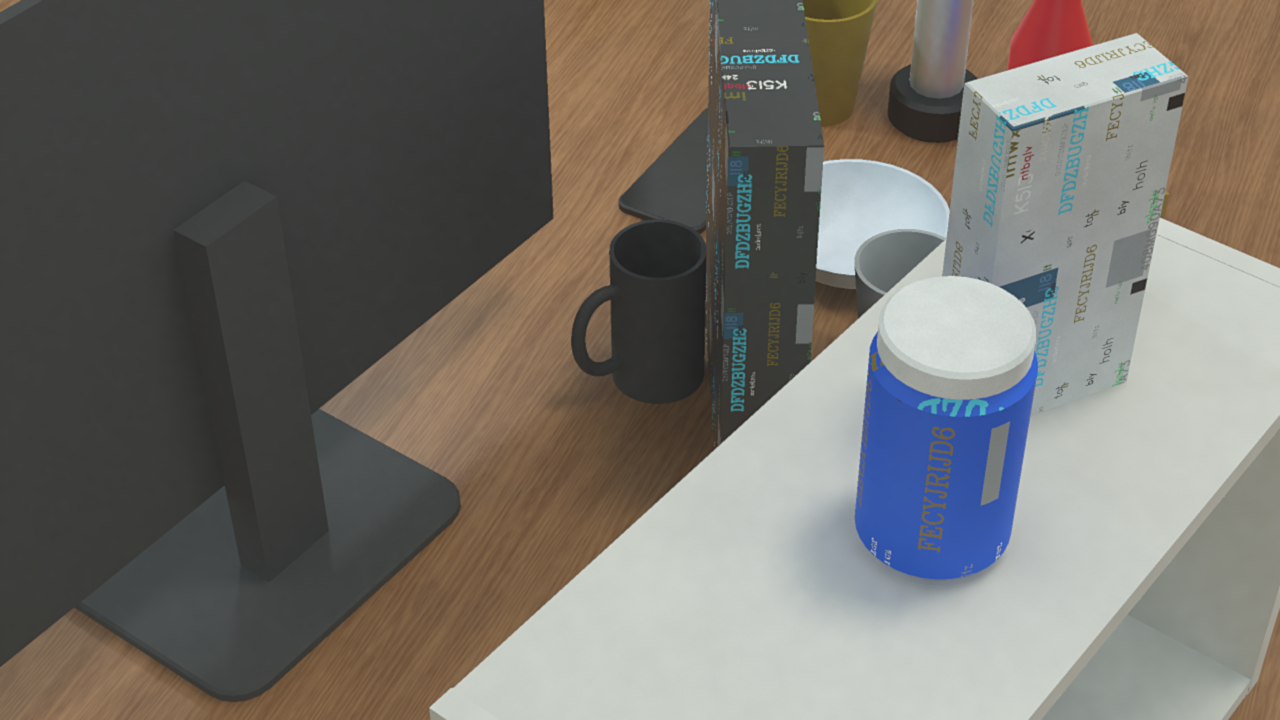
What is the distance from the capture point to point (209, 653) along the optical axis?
1257 millimetres

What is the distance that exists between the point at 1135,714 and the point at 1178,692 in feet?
0.11

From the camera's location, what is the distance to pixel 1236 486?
1.16 metres

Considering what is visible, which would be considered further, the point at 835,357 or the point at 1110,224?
the point at 835,357

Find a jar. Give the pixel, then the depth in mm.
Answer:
[945, 426], 846 mm

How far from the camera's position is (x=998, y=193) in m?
0.89

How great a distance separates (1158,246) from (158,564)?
64.8 cm

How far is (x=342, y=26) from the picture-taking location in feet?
3.88

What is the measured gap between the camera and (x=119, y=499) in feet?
3.90

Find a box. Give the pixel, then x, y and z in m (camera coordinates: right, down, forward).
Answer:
(1068, 201), at (0.188, -0.069, 0.906)

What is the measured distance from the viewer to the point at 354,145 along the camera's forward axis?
1.24 meters

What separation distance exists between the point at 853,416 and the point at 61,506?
45.4 cm

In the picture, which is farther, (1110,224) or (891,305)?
(1110,224)

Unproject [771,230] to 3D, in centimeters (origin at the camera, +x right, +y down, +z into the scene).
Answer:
(7.6, -7.5, 119.3)

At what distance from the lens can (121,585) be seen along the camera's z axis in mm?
1299

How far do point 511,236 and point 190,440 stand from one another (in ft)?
0.98

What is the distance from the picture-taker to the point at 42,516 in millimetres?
1138

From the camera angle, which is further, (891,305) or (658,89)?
(658,89)

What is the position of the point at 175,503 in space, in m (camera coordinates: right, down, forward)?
(-0.277, 0.085, 1.232)
